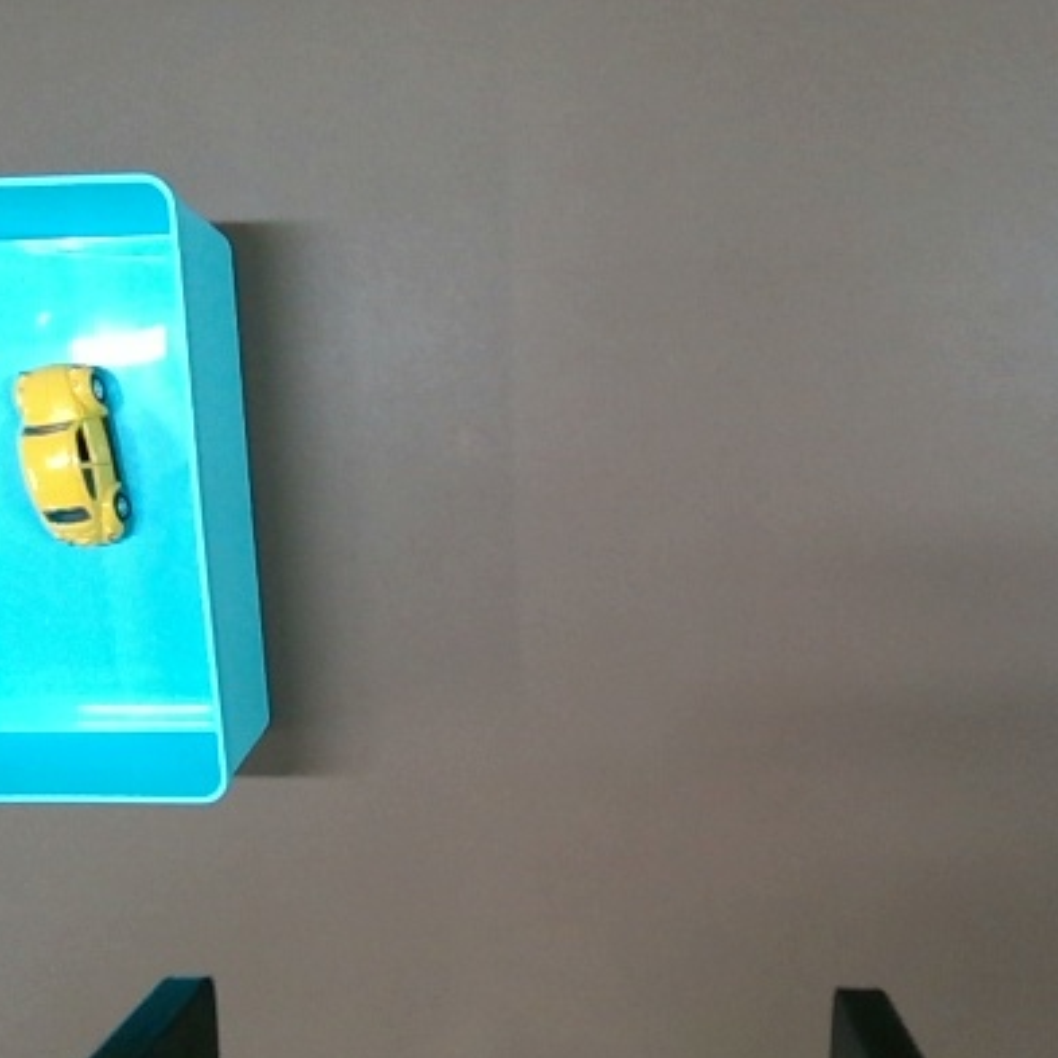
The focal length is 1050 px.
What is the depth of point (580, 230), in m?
0.592
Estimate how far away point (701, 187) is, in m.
0.585
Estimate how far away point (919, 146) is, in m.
0.577
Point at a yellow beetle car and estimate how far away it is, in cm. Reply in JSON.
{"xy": [74, 477], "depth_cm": 59.3}
